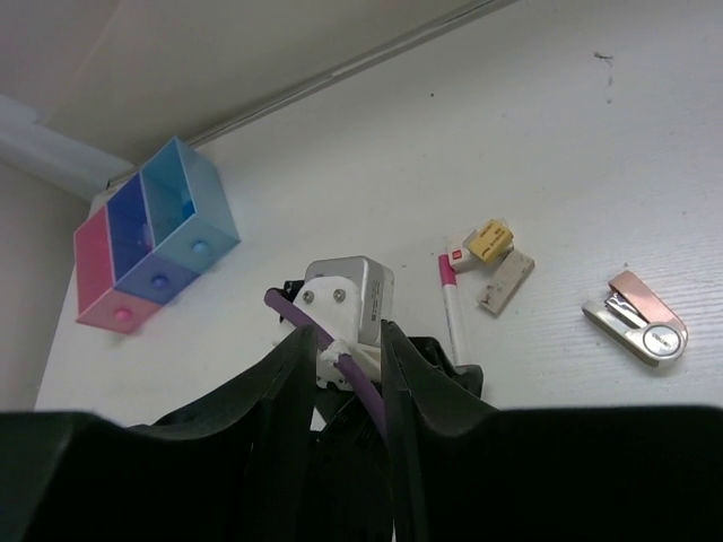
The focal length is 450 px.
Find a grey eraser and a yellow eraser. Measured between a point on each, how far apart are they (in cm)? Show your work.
Grey eraser: at (517, 265), depth ≈ 36.4 cm
Yellow eraser: at (495, 236), depth ≈ 36.4 cm
Offset across the image ≈ 3.0 cm
Depth offset = 36.4 − 36.4 = 0.0 cm
Straight-line distance = √(offset across the image² + depth offset²) = √(3.0² + 0.0²) = 3.0 cm
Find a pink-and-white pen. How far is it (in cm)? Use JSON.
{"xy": [455, 324], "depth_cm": 37.9}
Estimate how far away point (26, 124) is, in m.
0.761
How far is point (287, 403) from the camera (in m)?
0.093
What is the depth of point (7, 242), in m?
0.768
